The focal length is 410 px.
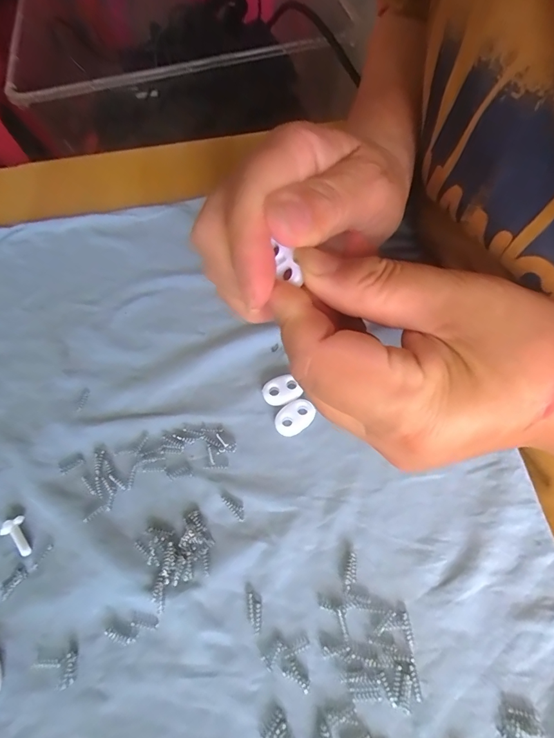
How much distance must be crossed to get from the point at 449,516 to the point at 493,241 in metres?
0.124

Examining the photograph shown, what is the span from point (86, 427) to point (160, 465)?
0.048 metres

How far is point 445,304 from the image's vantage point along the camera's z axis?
127 mm

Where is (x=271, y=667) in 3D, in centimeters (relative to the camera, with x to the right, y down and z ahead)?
(-0.2, 12.1, 16.5)

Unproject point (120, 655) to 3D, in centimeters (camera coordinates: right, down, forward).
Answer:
(-6.6, 12.1, 17.0)

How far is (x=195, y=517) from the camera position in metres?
0.193

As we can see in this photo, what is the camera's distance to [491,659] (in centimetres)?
16.1

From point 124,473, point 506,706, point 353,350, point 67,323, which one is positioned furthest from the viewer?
point 67,323

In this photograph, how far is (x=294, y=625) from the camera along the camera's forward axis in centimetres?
17.1

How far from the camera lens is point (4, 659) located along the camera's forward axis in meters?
0.172

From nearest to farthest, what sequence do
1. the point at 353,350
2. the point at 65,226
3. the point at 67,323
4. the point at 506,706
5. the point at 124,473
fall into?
the point at 353,350, the point at 506,706, the point at 124,473, the point at 67,323, the point at 65,226

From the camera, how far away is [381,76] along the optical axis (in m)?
0.261

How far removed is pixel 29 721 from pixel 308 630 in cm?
11.7

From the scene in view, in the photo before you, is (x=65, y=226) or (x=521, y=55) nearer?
(x=521, y=55)

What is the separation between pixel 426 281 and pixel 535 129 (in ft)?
0.284

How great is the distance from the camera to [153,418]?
8.60 inches

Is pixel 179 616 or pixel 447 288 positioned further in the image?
pixel 179 616

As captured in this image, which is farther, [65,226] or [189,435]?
[65,226]

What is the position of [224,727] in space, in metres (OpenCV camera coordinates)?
(-0.020, 0.139, 0.157)

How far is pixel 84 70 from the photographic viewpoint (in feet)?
1.577

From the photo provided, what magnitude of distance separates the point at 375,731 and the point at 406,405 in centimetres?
13.3

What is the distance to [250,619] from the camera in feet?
0.566

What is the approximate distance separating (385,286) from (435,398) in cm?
4.1
